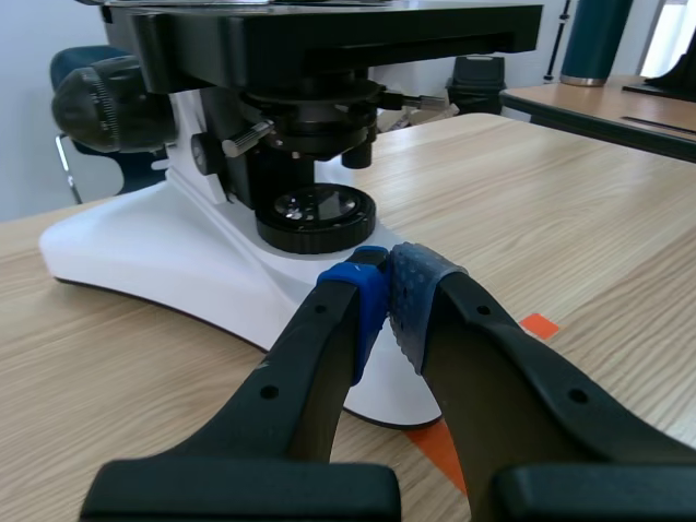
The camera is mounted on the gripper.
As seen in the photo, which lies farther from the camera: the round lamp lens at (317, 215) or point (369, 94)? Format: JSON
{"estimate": "round lamp lens at (317, 215)"}
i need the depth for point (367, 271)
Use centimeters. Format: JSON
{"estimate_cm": 10.8}
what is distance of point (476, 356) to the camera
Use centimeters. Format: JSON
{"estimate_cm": 8.6}
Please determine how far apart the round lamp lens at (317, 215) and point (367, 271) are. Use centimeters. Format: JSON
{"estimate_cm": 11.2}
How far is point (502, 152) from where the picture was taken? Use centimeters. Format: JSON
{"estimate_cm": 55.7}
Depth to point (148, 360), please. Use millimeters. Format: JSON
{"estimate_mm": 251}
